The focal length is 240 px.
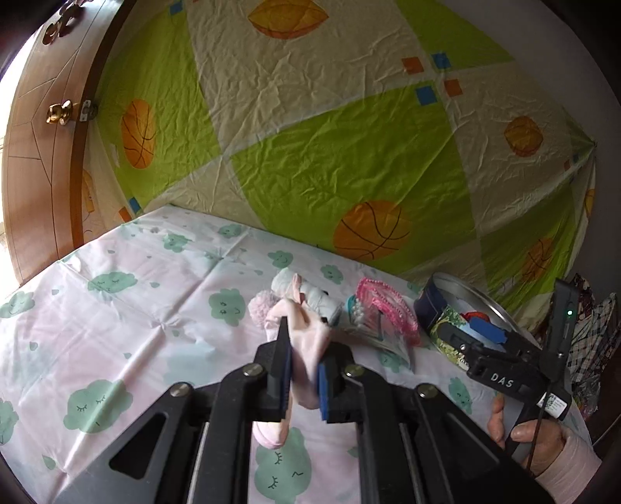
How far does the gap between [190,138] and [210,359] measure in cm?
40.4

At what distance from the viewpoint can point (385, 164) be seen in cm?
37.8

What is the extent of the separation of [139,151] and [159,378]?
50.3 cm

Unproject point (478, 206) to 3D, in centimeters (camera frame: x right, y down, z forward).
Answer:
(37.6, -12.6, 39.6)

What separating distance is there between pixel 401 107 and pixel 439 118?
8.0 centimetres

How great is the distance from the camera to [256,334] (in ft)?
0.80

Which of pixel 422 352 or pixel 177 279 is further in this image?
pixel 422 352

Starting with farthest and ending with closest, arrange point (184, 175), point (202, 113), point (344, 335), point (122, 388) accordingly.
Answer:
point (184, 175) > point (202, 113) > point (344, 335) > point (122, 388)

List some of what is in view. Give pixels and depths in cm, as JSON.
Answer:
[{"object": "smooth tablecloth", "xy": [117, 310], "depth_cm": 19.0}, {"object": "soft pink drawstring pouch", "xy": [307, 345], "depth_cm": 9.5}]

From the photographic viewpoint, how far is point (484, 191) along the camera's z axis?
377 mm

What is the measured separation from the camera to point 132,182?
0.45m

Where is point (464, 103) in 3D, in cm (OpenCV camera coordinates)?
(31.4, -31.5, 30.0)

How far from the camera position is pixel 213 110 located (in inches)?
13.69

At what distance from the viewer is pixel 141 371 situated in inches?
5.97

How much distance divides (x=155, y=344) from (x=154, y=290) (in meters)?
0.08

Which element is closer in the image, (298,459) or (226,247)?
(298,459)

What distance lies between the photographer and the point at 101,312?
17.7 cm

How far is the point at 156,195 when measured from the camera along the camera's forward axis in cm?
45.8
